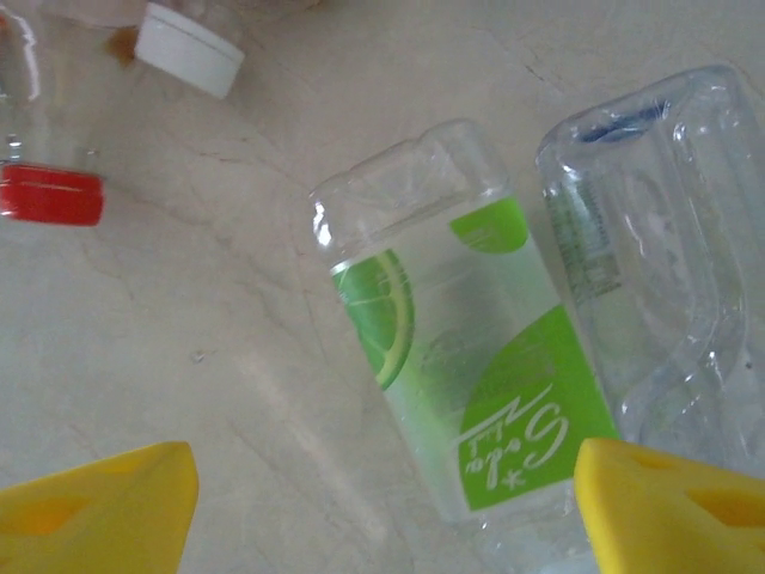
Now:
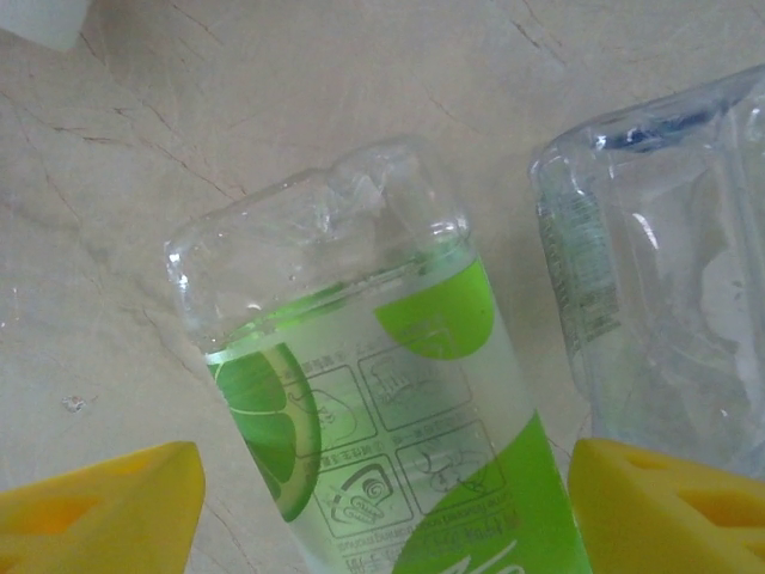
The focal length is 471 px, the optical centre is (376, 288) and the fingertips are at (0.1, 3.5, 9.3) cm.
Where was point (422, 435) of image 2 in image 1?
[483, 307]
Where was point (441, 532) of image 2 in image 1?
[498, 379]
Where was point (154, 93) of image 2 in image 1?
[269, 127]
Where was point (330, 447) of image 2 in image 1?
[420, 319]
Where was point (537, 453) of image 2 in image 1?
[564, 328]
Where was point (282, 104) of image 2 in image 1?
[358, 129]
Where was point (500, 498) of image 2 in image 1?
[538, 352]
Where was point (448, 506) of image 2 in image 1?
[502, 359]
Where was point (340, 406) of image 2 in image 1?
[427, 289]
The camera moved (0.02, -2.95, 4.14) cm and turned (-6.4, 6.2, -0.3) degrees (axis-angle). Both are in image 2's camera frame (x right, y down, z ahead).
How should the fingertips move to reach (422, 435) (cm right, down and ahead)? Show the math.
Same point in image 1: (483, 307)
Lens distortion: small
Without the rotation = (483, 307) rotated by (6.4, -6.2, 0.3) degrees = (431, 255)
Disparity in y = 255 - 435 = -180 px
Pixels from centre = 255 - 288 = -33 px
Depth = (focal length * move down - pixels from centre * move ahead) / disparity = (471 * (-2.95) - (-33) * 4.14) / (-180) = (-1389.45 - (-136.62)) / (-180) = -1252.83 / (-180) = 7.0 cm
Right of the camera = (x - centre x) * depth / focal length = (422 - 376) * 7.0 / 471 = 0.7 cm
Down from the camera = (y - centre y) * depth / focal length = (435 - 288) * 7.0 / 471 = 2.2 cm
Offset = (right, down, depth) - fingertips = (0.7, 2.2, 7.0) - (0.1, 3.5, 9.3) = (0.6, -1.3, -2.3) cm
If I closed now, would that point be between the fingertips? no
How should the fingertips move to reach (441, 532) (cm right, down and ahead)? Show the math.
Same point in image 1: (498, 379)
Lens distortion: small
Without the rotation = (498, 379) rotated by (6.4, -6.2, 0.3) degrees = (443, 324)
Disparity in y = 324 - 532 = -208 px
Pixels from centre = 324 - 288 = 36 px
Depth = (focal length * move down - pixels from centre * move ahead) / disparity = (471 * (-2.95) - 36 * 4.14) / (-208) = (-1389.45 - 149.04) / (-208) = -1538.49 / (-208) = 7.4 cm
Right of the camera = (x - centre x) * depth / focal length = (441 - 376) * 7.4 / 471 = 1.0 cm
Down from the camera = (y - centre y) * depth / focal length = (532 - 288) * 7.4 / 471 = 3.8 cm
Offset = (right, down, depth) - fingertips = (1.0, 3.8, 7.4) - (0.1, 3.5, 9.3) = (0.9, 0.3, -1.9) cm
If I closed now, would that point be between the fingertips? yes
